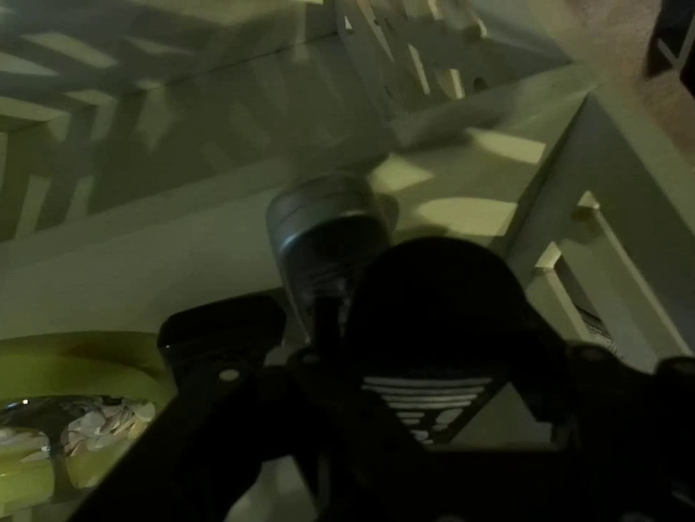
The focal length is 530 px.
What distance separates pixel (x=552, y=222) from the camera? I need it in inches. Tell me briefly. Pixel (x=552, y=222) appears at a camera distance of 9.1 in.
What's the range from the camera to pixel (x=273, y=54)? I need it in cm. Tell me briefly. The camera sees pixel (x=273, y=54) at a depth of 51.6 cm.
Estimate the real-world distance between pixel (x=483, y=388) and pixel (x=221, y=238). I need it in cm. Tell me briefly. Between pixel (x=483, y=388) and pixel (x=221, y=238), the distance is 10.0 cm.
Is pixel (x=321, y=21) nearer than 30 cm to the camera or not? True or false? False.
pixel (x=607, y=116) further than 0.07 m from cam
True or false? True.
